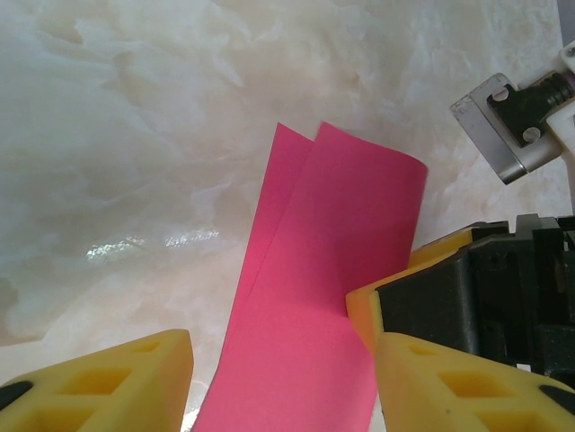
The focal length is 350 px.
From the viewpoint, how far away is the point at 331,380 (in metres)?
0.19

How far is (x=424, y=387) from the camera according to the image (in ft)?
0.21

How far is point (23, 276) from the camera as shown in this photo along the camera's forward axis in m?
0.12

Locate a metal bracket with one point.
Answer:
[503, 126]

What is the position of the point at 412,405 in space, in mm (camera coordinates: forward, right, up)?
(69, 26, -37)

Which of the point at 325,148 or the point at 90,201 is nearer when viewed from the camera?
the point at 90,201

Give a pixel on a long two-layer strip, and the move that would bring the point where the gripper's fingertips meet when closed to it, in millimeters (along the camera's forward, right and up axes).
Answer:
(323, 270), offset (102, 22, 6)

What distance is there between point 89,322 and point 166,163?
0.228ft

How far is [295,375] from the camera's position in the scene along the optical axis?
0.18 meters

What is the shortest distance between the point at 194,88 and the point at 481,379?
151 mm

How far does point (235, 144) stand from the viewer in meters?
0.17

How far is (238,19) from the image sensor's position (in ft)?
0.57

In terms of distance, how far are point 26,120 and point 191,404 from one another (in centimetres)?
12.9

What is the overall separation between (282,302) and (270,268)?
19 millimetres

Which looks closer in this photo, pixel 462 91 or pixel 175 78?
pixel 175 78

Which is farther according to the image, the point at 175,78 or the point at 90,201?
the point at 175,78

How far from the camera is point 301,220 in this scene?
0.19 meters

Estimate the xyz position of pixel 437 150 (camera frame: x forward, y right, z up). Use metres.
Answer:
(0.265, 0.117, 0.051)

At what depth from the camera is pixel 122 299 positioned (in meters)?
0.14
